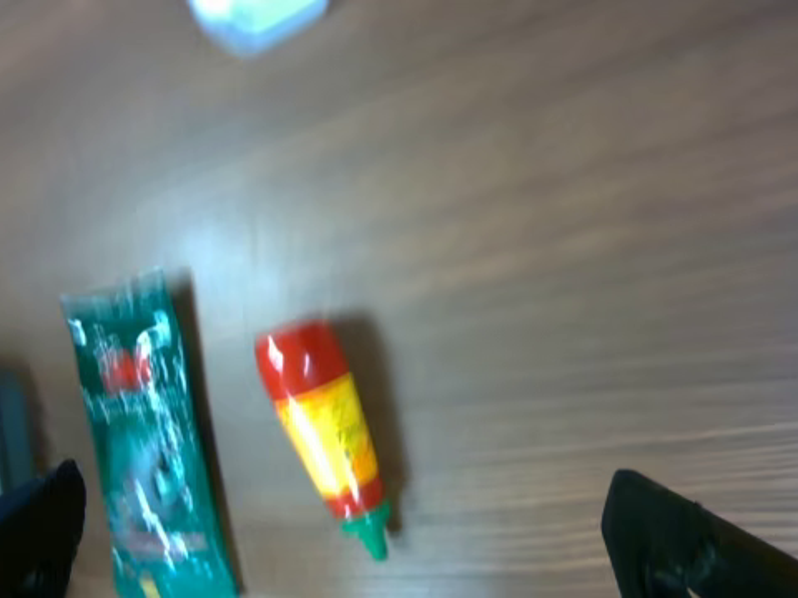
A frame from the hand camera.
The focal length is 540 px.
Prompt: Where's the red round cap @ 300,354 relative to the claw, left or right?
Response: Left

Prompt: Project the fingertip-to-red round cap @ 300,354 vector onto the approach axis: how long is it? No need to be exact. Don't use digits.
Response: Twenty-five centimetres

